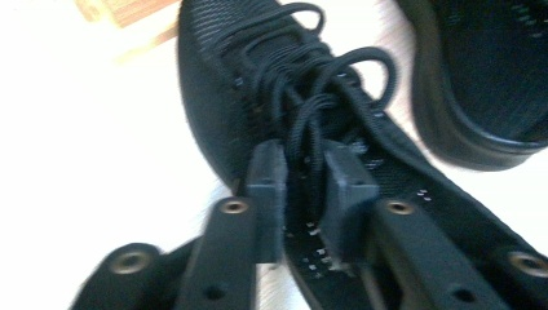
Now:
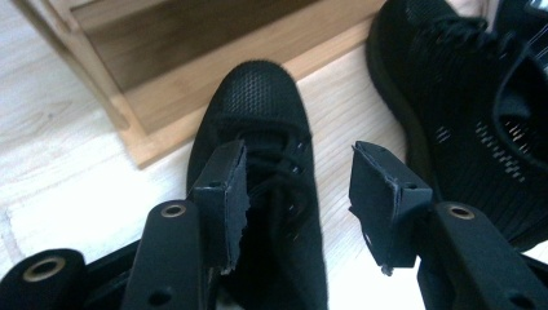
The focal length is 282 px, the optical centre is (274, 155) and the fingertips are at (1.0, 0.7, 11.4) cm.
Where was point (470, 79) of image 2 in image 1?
out of view
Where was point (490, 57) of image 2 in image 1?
out of view
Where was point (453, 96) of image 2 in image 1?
out of view
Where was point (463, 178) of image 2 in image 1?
[478, 62]
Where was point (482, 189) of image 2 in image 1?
[501, 69]
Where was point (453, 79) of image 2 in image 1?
out of view
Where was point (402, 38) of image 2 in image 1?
out of view
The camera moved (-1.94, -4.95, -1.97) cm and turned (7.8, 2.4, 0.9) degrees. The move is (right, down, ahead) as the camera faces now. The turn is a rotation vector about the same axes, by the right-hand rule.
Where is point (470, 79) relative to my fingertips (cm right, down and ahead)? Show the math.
In image 1: out of view, so can't triangulate
Estimated depth ≈ 19.0 cm
Right of the camera ≈ 13.4 cm
Down from the camera ≈ -5.2 cm
From the fingertips = (right, down, depth) − fingertips = (13.4, -5.2, 19.0) − (1.0, 0.7, 11.4) = (12.4, -5.9, 7.6) cm
Is that point where the fingertips would close? no
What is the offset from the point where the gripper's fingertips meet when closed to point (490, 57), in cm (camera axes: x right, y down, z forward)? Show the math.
In image 1: out of view, so can't triangulate
Estimated depth ≈ 18.1 cm
Right of the camera ≈ 14.1 cm
Down from the camera ≈ -6.4 cm
From the fingertips = (right, down, depth) − fingertips = (14.1, -6.4, 18.1) − (1.0, 0.7, 11.4) = (13.1, -7.1, 6.7) cm
Is that point where the fingertips would close? no
